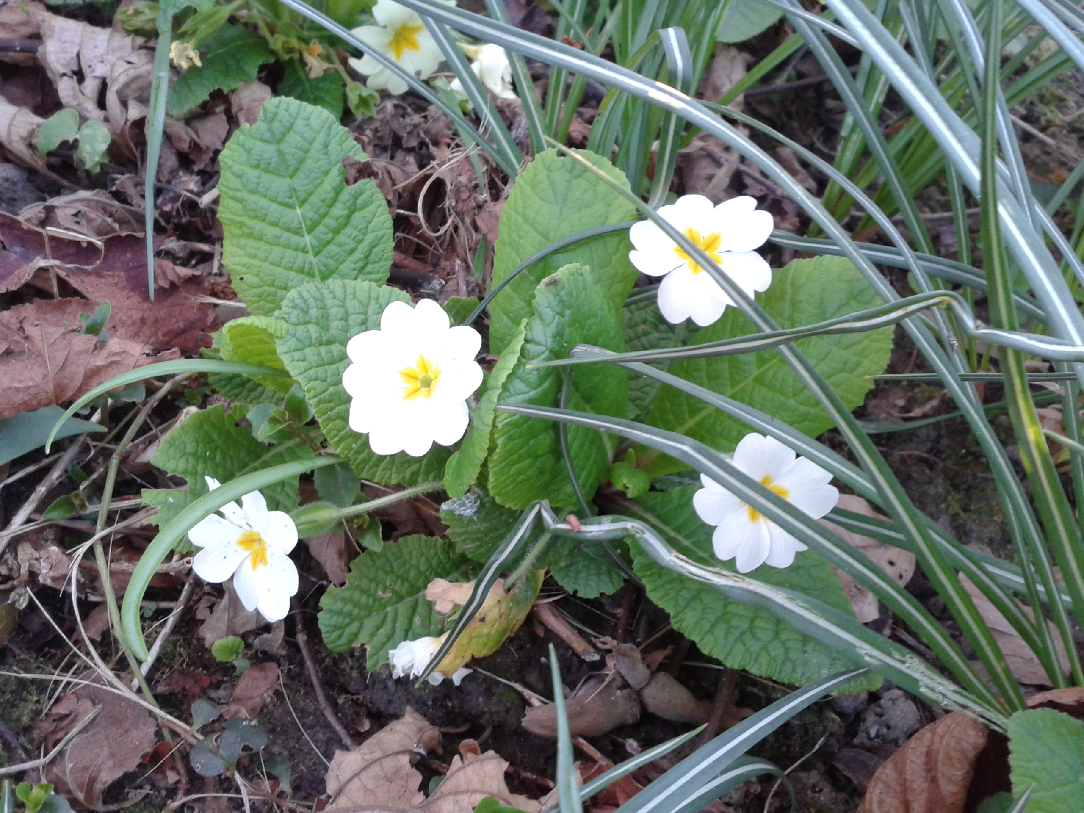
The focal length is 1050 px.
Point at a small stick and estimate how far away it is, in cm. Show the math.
Location: (316, 681)
Opposite edges: (294, 610), (350, 749)
Apparent size = √((350 − 294)² + (749 − 610)²) = 150 px
True size ≈ 3.3 cm
Depth = focal length × true size / apparent size = 1050 × 3.3 / 150 = 23.1 cm
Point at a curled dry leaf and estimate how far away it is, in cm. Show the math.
Location: (875, 554)
Opposite edges: (856, 496), (876, 618)
Apparent size = √((876 − 856)² + (618 − 496)²) = 124 px
True size ≈ 3.0 cm
Depth = focal length × true size / apparent size = 1050 × 3.0 / 124 = 25.4 cm
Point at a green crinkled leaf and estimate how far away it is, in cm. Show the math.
Location: (733, 617)
Opposite edges: (626, 511), (872, 688)
Apparent size = √((872 − 626)² + (688 − 511)²) = 303 px
True size ≈ 6.0 cm
Depth = focal length × true size / apparent size = 1050 × 6.0 / 303 = 20.8 cm
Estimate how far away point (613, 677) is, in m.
0.232
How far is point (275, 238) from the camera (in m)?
0.236
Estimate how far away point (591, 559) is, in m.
0.229
